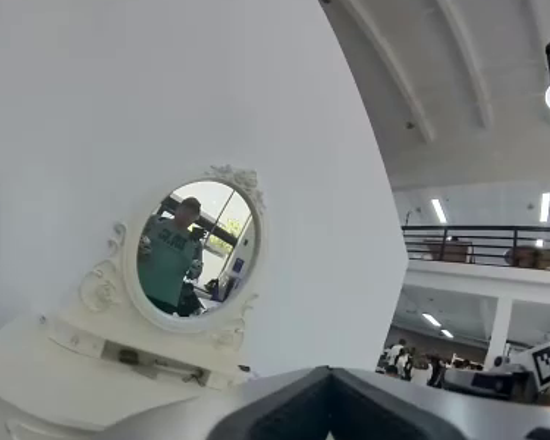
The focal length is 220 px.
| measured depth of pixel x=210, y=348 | 84 centimetres. |
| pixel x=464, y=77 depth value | 338 centimetres. |
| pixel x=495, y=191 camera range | 355 centimetres. |
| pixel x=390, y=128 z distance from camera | 495 centimetres. |
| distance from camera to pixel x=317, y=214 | 123 centimetres. |
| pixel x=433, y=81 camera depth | 387 centimetres. |
